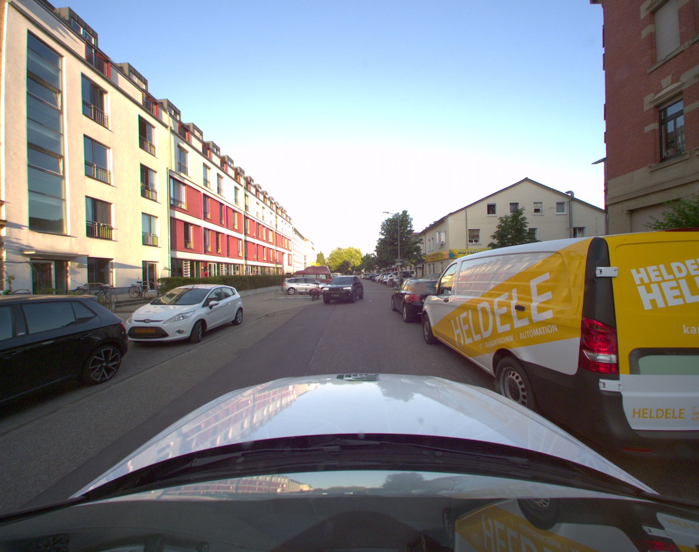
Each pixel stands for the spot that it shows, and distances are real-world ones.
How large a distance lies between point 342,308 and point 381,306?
6.37 feet

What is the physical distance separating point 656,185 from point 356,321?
39.8 ft

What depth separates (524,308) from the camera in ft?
8.24

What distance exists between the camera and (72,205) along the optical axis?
1444 cm

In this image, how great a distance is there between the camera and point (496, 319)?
2973 millimetres

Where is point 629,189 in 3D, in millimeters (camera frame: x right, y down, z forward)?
(11272, -3430, 10731)

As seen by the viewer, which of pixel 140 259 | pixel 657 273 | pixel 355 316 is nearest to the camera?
pixel 657 273

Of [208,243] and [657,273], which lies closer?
[657,273]

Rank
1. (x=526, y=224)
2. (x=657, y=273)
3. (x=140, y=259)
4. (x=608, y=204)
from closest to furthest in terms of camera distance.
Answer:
(x=657, y=273) → (x=608, y=204) → (x=140, y=259) → (x=526, y=224)

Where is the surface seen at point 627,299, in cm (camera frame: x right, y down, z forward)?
(199, 18, 190)

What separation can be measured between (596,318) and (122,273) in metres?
23.2

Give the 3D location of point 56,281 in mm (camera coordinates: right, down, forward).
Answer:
(-15634, 387, 13724)

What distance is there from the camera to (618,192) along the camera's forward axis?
36.7 feet

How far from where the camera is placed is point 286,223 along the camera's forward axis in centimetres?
5979

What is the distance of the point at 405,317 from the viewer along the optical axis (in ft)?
27.5

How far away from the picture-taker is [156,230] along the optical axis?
2074cm

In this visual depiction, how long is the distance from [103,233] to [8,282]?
5646 millimetres

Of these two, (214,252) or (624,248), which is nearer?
(624,248)

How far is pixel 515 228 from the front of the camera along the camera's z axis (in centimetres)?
2521

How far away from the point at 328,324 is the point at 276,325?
192cm

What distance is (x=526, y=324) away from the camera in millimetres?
2477

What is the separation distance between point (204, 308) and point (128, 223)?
16248mm

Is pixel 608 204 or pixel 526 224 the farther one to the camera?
pixel 526 224
